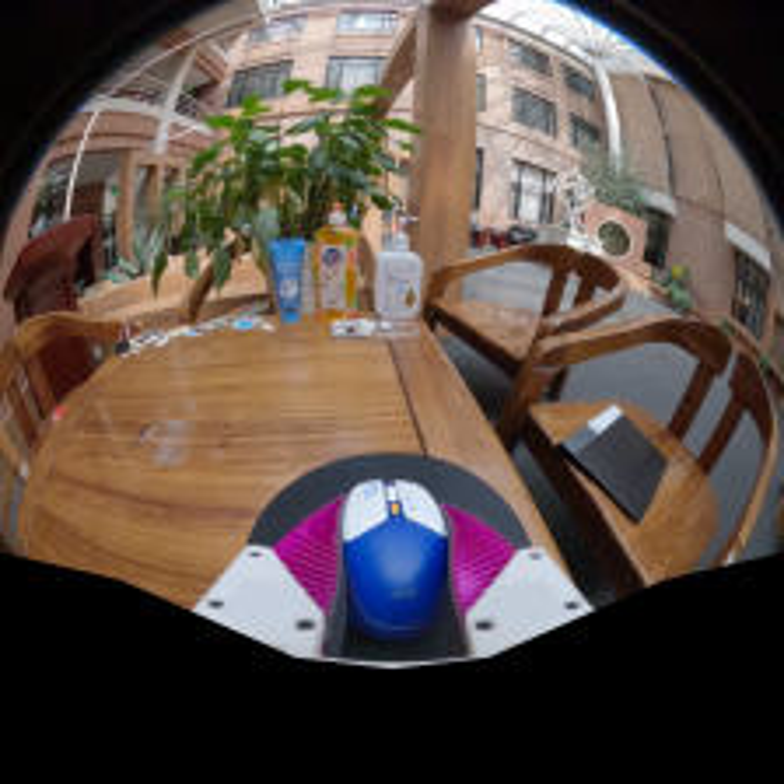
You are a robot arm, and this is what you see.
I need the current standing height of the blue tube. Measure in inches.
5.8
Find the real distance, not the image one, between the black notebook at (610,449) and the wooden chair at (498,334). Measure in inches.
22.4
